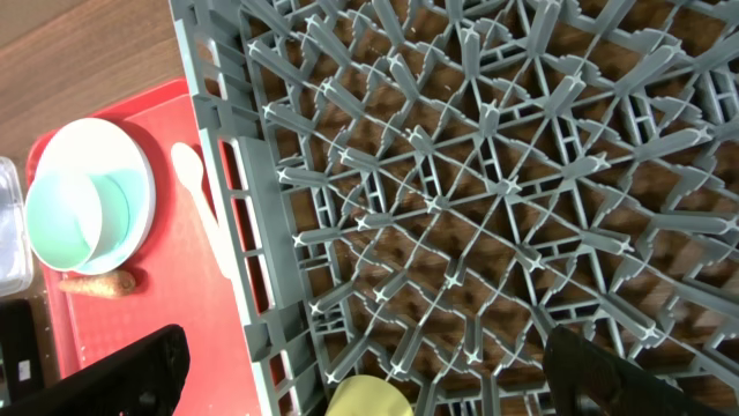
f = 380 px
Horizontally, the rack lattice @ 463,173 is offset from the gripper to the right.
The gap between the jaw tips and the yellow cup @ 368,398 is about 24.9 centimetres.
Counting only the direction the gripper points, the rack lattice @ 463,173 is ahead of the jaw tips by 23.7 centimetres.
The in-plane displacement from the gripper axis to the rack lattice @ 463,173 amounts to 8.3 centimetres right and 3.8 centimetres down.
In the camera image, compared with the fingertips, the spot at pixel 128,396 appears lower.
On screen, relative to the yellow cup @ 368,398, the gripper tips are higher.
